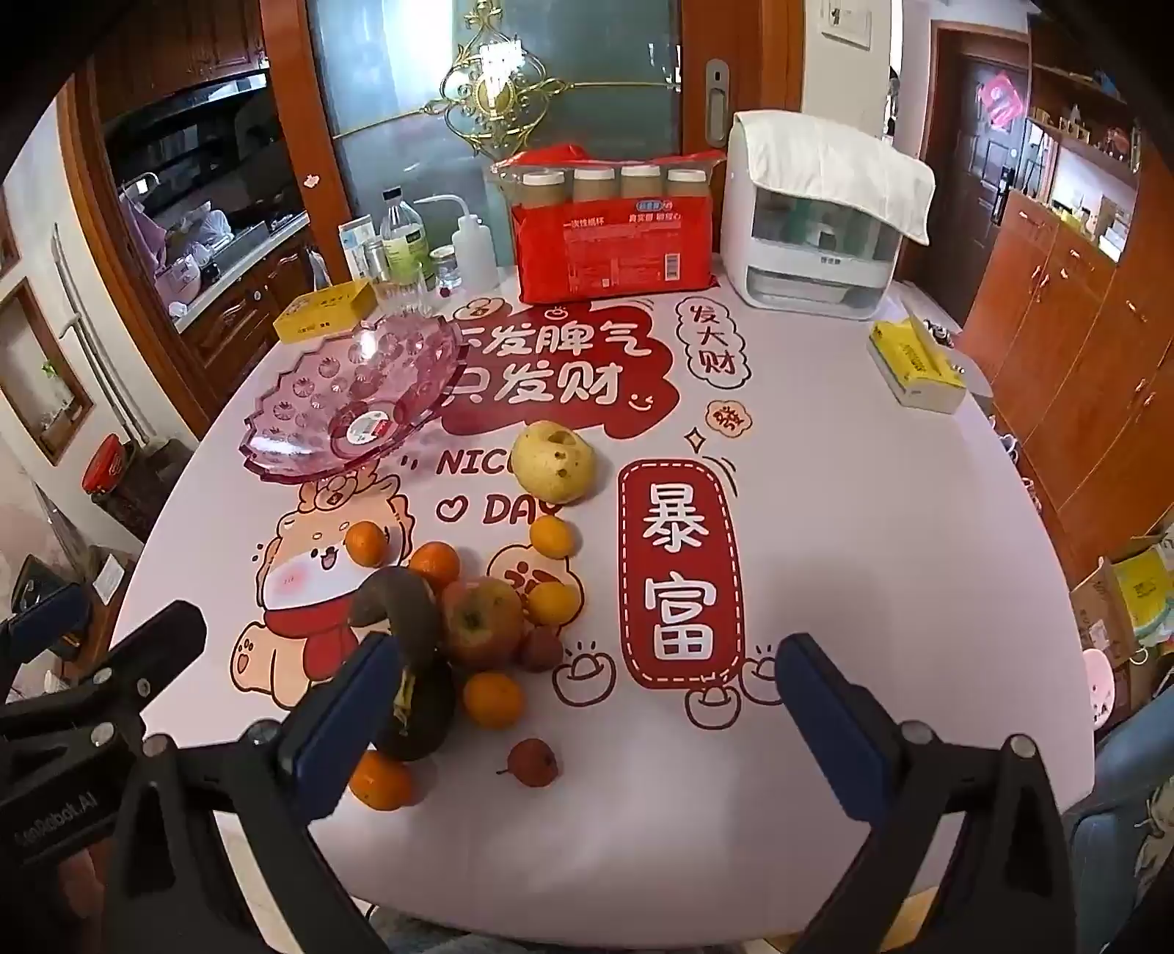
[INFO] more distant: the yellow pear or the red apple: The yellow pear.
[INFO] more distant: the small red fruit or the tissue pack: The tissue pack.
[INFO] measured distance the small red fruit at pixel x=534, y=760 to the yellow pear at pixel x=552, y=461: 8.5 inches.
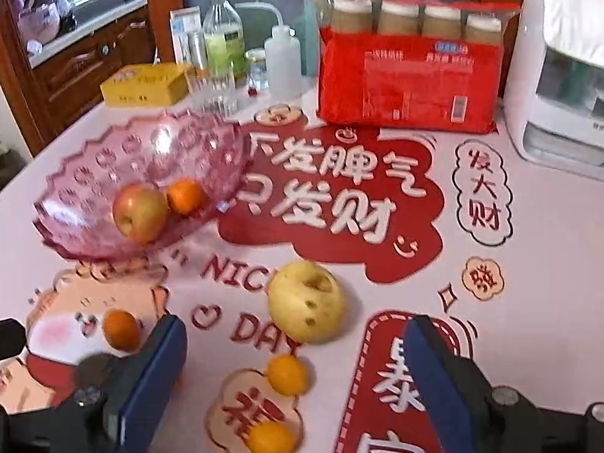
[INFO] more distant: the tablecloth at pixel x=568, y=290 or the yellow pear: The tablecloth.
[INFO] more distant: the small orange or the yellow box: The yellow box.
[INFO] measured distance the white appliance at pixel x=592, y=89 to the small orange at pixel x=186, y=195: 22.3 inches.
